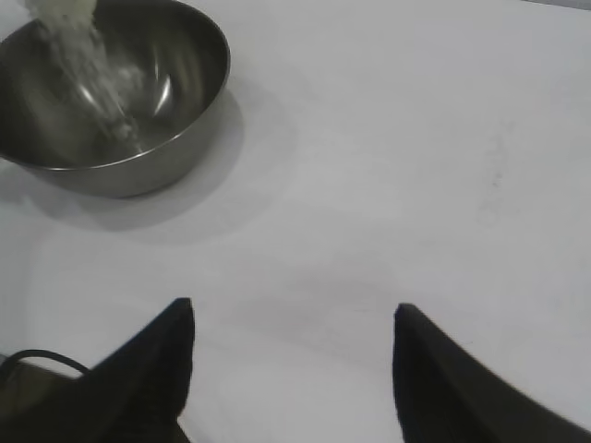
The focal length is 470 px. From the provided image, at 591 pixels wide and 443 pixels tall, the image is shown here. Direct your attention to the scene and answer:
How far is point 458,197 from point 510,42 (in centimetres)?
19.9

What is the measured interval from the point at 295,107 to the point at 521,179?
19.2 centimetres

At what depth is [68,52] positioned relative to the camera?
39.7cm

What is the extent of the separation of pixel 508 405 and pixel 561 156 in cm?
35.7

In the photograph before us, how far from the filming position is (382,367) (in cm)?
29.0

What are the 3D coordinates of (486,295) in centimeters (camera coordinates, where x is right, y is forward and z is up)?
(12.4, 31.5, -5.6)

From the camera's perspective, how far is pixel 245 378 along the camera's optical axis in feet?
0.944

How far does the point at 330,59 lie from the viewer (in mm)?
452

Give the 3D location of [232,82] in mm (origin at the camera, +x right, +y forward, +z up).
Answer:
(-61, 436, 119)

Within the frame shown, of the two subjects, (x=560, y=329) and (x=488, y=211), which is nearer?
(x=560, y=329)

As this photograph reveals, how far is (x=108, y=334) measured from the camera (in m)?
0.305

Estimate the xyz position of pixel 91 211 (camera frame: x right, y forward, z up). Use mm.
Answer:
(-155, 358, 0)

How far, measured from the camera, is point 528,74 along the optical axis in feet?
1.424

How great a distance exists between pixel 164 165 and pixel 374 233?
0.155 metres

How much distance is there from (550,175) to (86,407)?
377 millimetres

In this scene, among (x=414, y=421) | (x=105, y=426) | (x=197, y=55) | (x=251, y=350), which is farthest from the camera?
(x=197, y=55)

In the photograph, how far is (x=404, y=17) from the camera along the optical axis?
485 mm

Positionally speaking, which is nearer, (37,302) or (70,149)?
(37,302)

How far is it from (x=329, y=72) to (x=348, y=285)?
0.216 meters

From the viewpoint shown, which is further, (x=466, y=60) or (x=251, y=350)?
(x=466, y=60)

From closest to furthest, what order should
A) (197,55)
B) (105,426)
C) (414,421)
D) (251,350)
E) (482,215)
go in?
(105,426), (414,421), (251,350), (482,215), (197,55)

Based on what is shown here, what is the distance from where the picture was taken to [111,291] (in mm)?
322

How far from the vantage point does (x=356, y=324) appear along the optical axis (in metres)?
0.305
